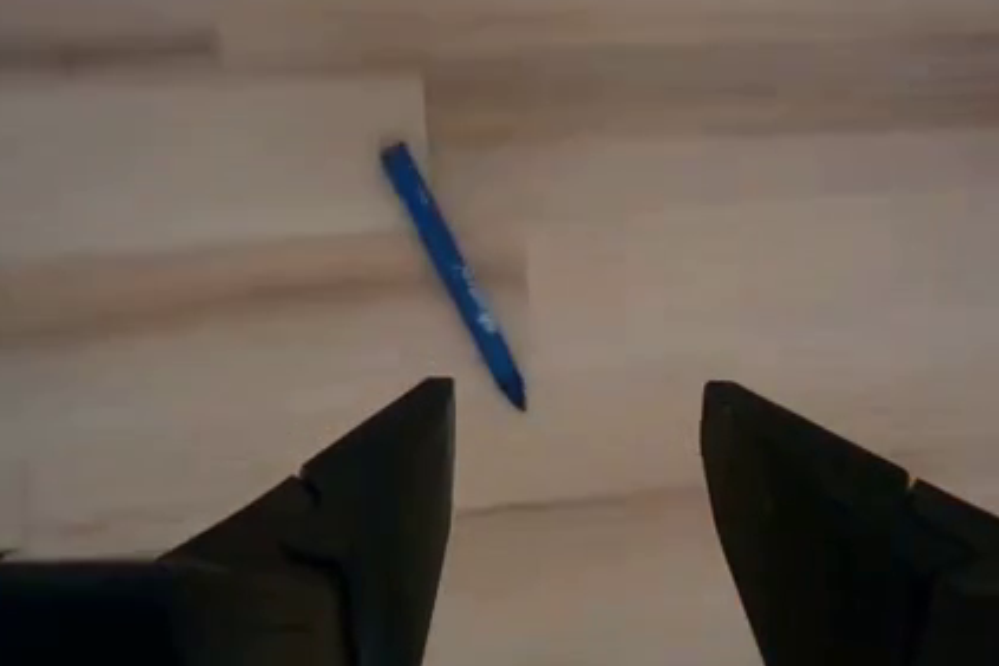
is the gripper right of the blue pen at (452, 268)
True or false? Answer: true
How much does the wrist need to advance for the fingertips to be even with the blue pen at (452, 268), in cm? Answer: The blue pen at (452, 268): 11.3 centimetres.
